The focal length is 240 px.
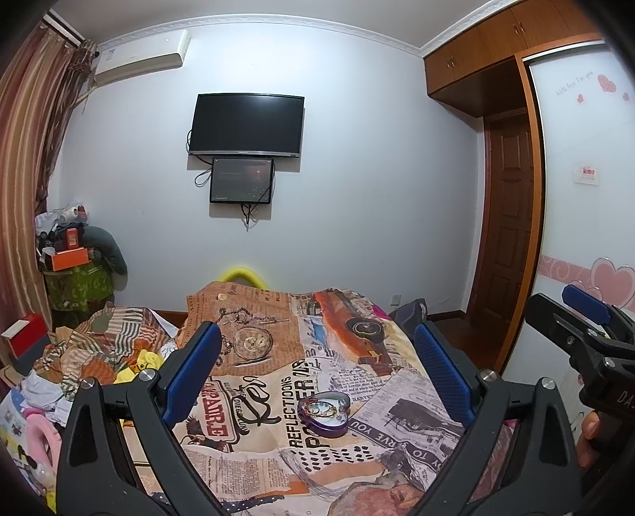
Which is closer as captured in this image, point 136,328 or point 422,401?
point 422,401

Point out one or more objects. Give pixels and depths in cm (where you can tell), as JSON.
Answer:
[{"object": "wooden door", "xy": [507, 230], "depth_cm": 160.6}, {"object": "television", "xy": [248, 125], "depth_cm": 135.3}, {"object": "purple heart-shaped tin", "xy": [326, 413], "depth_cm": 38.0}, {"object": "printed bedspread", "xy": [254, 397], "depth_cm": 45.2}, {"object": "cluttered stand", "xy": [75, 273]}]

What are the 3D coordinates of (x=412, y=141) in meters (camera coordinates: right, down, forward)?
(0.747, -0.911, 1.693)

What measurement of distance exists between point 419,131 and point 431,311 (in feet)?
5.299

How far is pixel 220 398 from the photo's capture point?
1.331 feet

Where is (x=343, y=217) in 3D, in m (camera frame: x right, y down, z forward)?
(0.177, -0.268, 1.700)

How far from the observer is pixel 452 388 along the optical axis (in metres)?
0.071

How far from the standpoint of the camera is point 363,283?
72.98 inches

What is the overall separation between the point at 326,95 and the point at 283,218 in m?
0.959

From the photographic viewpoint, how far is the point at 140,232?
1.379 meters

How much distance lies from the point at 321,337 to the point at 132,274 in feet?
4.980

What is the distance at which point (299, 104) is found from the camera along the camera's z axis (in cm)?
139.5

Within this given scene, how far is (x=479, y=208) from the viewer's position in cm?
193.6

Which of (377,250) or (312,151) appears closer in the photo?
(312,151)

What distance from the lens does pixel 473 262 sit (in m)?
2.031

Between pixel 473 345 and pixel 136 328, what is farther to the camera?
pixel 473 345

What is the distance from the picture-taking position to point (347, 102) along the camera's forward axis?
1.523m

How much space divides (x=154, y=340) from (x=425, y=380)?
1.022 meters
